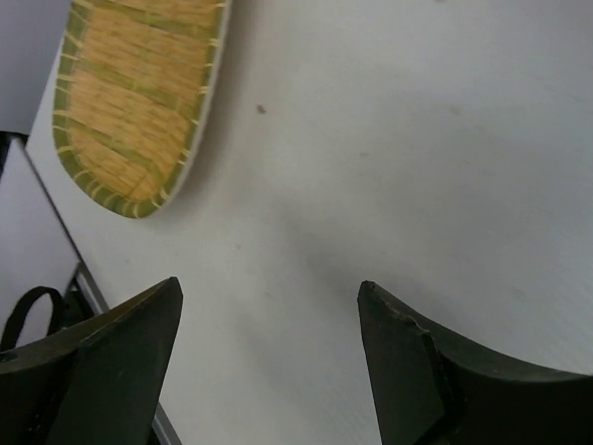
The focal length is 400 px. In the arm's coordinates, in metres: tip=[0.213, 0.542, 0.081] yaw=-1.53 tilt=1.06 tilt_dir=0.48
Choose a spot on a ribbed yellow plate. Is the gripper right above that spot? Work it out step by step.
Ribbed yellow plate: pixel (139, 59)
Going straight down, the gripper lands at: (340, 283)
Gap right in the image: about -0.145 m
Gap up in the image: about 0.147 m
Image right, in the arm's axes = (cos(yaw), sin(yaw)) = (cos(-1.53), sin(-1.53)) = (0.041, -0.999)
Image up, in the arm's axes = (-sin(yaw), cos(yaw)) = (0.999, 0.041)
Move = gap right * image right + gap up * image up = -0.145 * (0.041, -0.999) + 0.147 * (0.999, 0.041) = (0.141, 0.151) m
Target = tip + move = (0.213, 0.542) + (0.141, 0.151) = (0.354, 0.693) m
Length of the move = sqrt(0.141^2 + 0.151^2) = 0.207 m
Lined up (within 0.02 m)? 0.207 >= 0.02, so no
